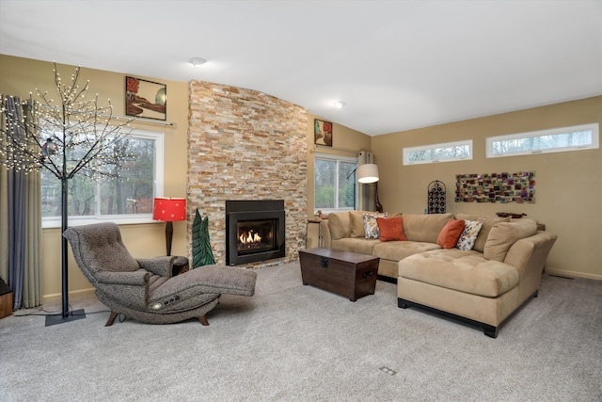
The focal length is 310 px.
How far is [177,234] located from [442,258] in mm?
3550

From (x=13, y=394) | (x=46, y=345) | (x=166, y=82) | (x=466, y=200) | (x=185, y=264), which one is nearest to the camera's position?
(x=13, y=394)

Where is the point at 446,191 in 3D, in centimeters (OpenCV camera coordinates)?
(284, -18, 610)

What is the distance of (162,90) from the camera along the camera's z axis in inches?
173

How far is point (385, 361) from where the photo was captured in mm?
2254

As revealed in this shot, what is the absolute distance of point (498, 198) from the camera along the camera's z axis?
17.7ft

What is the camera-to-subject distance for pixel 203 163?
4664 mm

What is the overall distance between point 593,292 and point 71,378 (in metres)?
5.48

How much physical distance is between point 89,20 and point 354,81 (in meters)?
3.13

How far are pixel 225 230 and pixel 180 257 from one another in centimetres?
137

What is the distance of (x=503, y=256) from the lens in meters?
3.21

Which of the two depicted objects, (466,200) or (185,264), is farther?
(466,200)

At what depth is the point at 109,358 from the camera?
2285 mm

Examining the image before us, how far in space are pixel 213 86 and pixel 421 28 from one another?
119 inches

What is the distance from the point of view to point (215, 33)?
317 centimetres

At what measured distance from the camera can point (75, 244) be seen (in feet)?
9.12

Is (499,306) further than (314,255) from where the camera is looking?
No

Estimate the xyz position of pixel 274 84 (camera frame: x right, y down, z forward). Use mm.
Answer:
(-410, -1782, 4770)

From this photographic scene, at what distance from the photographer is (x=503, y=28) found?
9.93ft

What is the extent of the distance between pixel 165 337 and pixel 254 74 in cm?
344

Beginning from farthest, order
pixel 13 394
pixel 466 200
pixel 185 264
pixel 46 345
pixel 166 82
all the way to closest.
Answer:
pixel 466 200, pixel 166 82, pixel 185 264, pixel 46 345, pixel 13 394

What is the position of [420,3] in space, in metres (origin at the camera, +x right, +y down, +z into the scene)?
(1.03, -1.70, 2.69)
